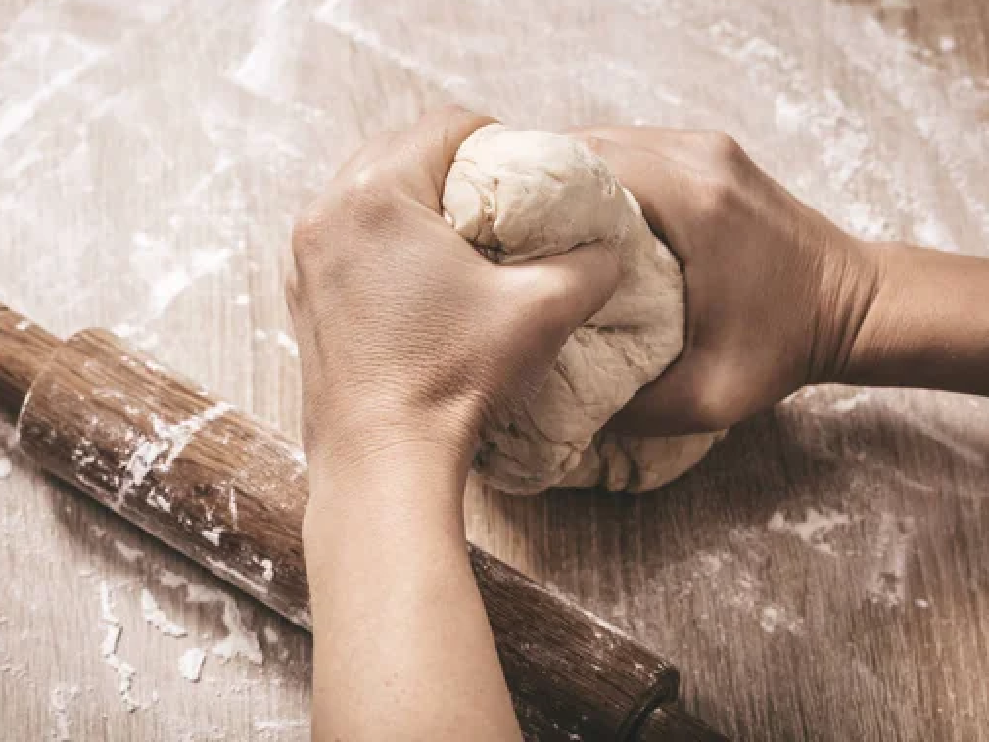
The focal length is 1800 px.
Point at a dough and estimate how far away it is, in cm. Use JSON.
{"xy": [600, 353], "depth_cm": 66.9}
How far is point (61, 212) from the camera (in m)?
0.801
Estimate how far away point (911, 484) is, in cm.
74.0
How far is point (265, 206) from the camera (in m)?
0.804
